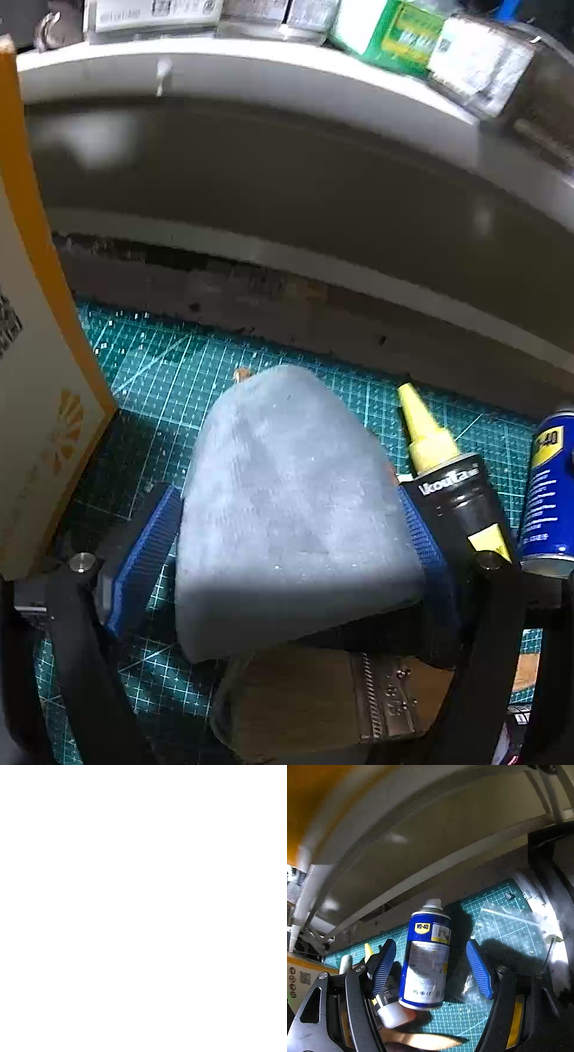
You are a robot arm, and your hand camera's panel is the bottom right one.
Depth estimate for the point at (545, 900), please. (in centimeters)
It's 9.5 centimeters away.
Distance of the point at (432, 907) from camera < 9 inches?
Yes
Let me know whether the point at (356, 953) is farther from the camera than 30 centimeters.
No
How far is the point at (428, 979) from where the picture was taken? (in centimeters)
The camera is 9.4 centimeters from the point at (428, 979).
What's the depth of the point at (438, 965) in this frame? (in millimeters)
It's about 99 millimeters away.
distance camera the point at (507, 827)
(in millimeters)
Somewhere near 120 millimeters.
